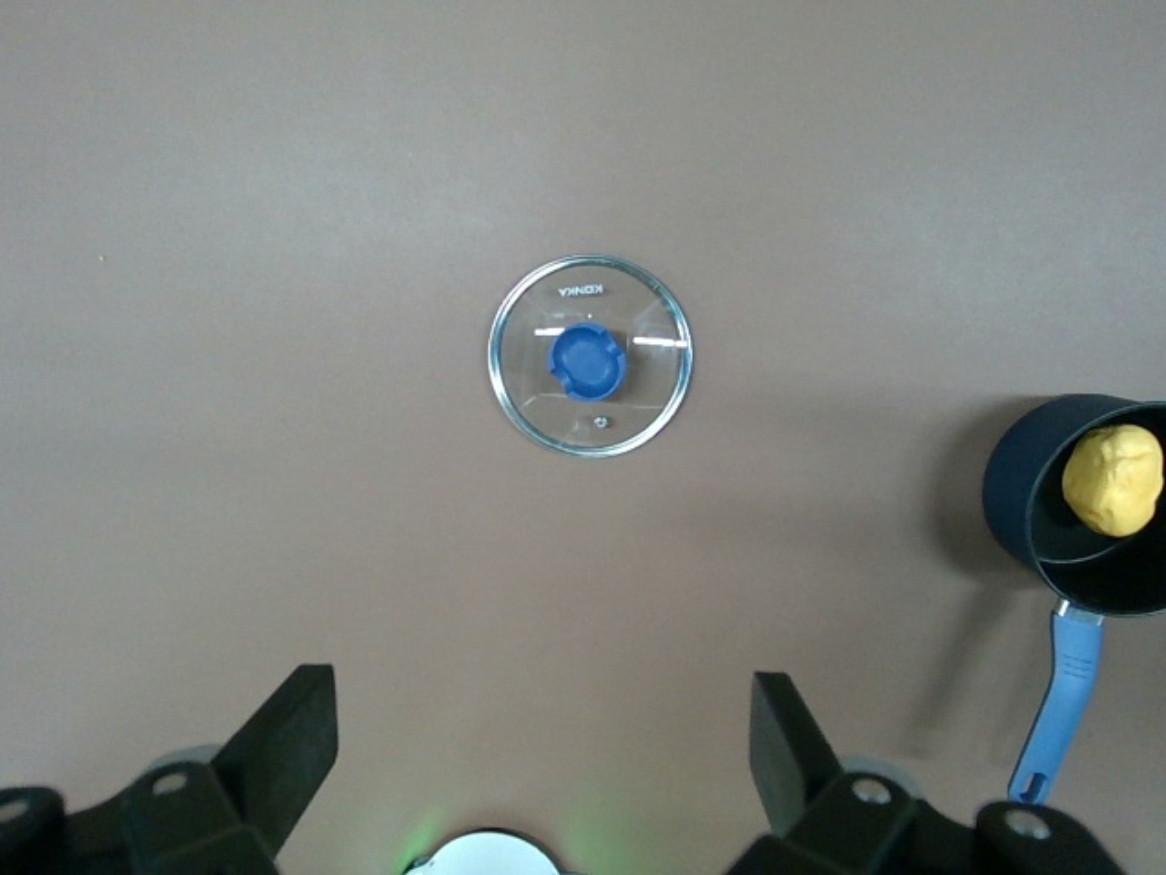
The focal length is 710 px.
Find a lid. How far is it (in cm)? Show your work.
Pixel: (591, 356)
Endpoints: (489, 356), (691, 356)
Apparent size = 691 − 489 = 202 px
Real size ≈ 17.3 cm
Depth = focal length × real size ÷ apparent size = 710 × 17.3 ÷ 202 = 60.8 cm
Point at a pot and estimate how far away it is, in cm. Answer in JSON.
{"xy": [1030, 493], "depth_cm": 53.1}
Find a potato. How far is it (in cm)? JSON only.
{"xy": [1115, 482], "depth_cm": 55.1}
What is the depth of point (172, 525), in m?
0.657
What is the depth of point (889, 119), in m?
0.557
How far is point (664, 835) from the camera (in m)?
0.702
